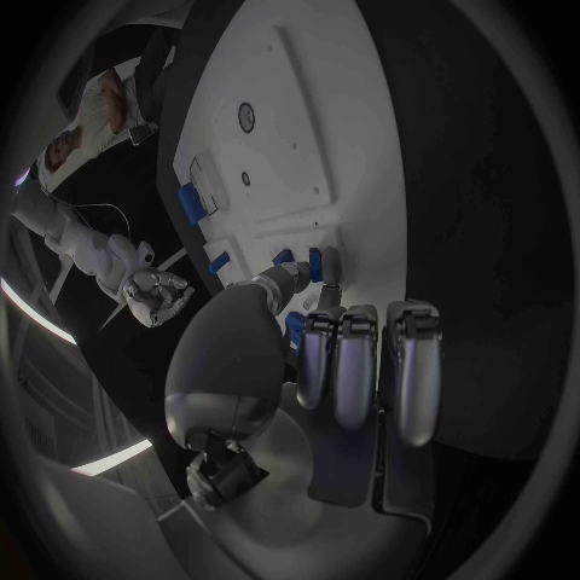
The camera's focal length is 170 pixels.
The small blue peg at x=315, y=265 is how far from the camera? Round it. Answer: It's roughly 14 cm from the lens.
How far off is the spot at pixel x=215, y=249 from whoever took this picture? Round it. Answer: Somewhere near 30 cm.
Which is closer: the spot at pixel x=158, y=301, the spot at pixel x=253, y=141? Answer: The nearer one is the spot at pixel x=253, y=141.
